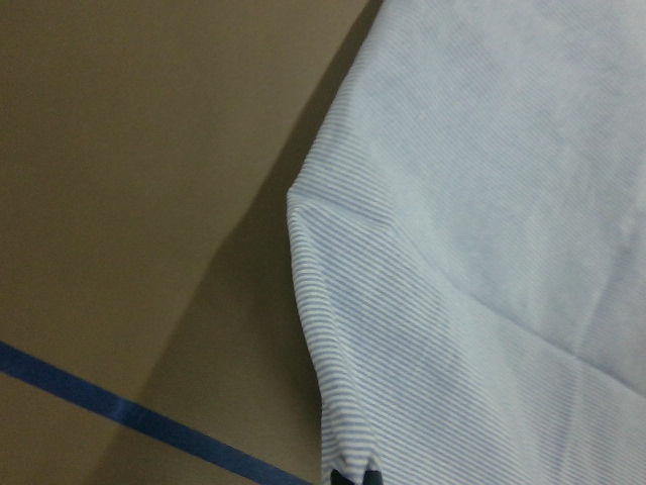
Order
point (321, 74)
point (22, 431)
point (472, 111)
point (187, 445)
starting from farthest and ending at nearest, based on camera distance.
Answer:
point (472, 111)
point (321, 74)
point (187, 445)
point (22, 431)

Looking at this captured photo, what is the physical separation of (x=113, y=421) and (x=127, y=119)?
12.5 cm

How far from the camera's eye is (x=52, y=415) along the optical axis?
0.183 m

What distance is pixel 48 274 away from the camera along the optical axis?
18.4 cm

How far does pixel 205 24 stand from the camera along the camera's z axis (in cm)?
21.1

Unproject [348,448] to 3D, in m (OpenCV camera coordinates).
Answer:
(0.008, 0.064, 0.147)

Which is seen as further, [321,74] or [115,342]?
[321,74]

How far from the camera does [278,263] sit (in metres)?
0.217

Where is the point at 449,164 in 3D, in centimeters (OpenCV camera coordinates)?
(6.6, -4.2, 24.5)

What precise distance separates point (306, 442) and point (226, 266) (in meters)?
0.090

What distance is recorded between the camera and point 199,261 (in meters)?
0.206

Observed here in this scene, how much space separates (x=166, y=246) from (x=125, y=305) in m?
0.029

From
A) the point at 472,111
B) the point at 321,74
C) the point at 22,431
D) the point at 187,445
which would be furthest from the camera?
the point at 472,111

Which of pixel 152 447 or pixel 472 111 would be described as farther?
pixel 472 111

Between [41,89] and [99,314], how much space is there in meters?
0.093

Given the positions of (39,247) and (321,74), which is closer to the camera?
(39,247)

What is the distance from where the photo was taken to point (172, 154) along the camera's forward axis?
0.206 meters

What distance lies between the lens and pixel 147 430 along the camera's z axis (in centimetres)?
19.6

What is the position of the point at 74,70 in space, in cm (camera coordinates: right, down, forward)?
(-10.2, -7.1, 19.1)

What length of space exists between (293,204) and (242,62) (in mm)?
71

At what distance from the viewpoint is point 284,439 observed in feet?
0.709

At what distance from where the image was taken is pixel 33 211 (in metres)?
0.184

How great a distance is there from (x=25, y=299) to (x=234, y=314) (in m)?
0.081
